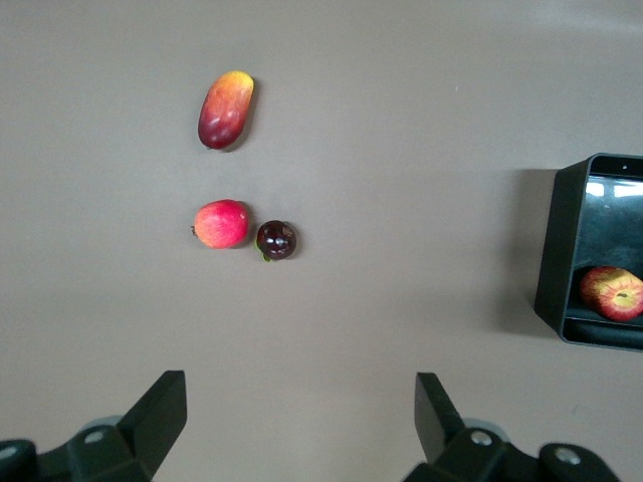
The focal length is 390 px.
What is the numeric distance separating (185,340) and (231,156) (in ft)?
1.058

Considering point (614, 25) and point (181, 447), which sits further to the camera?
point (181, 447)

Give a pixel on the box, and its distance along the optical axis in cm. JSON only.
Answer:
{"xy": [565, 250], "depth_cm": 51.1}

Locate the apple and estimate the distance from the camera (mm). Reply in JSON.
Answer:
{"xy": [614, 293], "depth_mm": 519}

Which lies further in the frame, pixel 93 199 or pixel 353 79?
pixel 93 199

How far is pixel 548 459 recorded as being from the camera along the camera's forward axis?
3.73 inches

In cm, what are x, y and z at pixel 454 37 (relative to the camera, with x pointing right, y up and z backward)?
(19.1, 30.5, -56.8)

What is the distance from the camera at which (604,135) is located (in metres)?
0.561

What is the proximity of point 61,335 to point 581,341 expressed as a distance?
831mm

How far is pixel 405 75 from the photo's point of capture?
22.88 inches

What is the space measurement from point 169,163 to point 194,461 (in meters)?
0.523

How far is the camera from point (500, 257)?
1.951 ft

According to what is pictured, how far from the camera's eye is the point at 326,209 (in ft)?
2.017

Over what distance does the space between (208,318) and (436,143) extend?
465 millimetres

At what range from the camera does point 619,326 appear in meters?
0.584

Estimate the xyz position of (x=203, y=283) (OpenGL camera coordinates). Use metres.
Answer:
(-0.203, -0.064, -0.651)

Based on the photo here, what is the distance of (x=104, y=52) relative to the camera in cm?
62.8

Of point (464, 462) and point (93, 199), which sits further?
point (93, 199)

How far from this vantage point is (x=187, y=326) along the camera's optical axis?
0.662m
